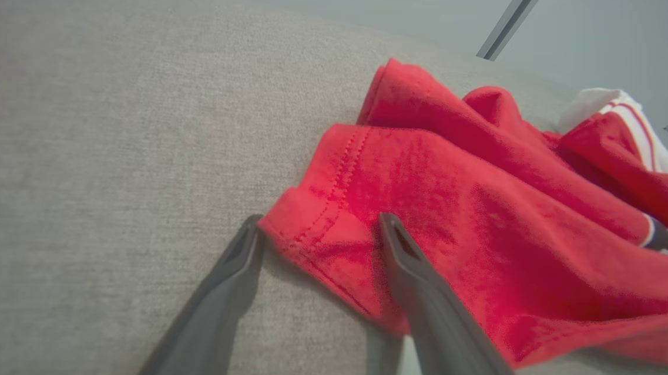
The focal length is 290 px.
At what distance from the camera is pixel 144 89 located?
0.415 feet

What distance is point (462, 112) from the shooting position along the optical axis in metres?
0.106

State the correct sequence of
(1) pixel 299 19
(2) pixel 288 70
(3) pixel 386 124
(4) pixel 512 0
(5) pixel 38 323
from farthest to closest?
(4) pixel 512 0
(1) pixel 299 19
(2) pixel 288 70
(3) pixel 386 124
(5) pixel 38 323

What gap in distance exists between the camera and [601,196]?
123mm

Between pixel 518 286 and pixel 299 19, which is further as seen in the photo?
pixel 299 19

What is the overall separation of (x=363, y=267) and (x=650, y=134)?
21.5cm

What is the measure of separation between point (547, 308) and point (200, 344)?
0.110m

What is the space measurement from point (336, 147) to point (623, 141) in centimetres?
18.2

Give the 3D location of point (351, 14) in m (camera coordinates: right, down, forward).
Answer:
(0.035, -0.342, 0.568)

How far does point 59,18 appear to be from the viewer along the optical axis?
147mm

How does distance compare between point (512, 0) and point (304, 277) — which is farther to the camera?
point (512, 0)

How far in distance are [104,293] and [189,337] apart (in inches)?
1.37

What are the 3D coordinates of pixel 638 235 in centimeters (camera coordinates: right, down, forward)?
(12.9, 2.0, 12.2)

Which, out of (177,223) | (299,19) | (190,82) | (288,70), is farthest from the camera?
(299,19)

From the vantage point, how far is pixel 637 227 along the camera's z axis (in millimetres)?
123

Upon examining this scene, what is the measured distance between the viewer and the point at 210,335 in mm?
63

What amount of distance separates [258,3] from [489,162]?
238 mm

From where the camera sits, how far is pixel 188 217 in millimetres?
96

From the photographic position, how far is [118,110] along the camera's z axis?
0.114 m

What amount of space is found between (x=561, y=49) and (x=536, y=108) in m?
0.668

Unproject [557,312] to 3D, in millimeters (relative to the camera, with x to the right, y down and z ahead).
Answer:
(77, 43, 101)

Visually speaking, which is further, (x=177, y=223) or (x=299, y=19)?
(x=299, y=19)

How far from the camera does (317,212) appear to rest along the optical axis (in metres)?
0.097
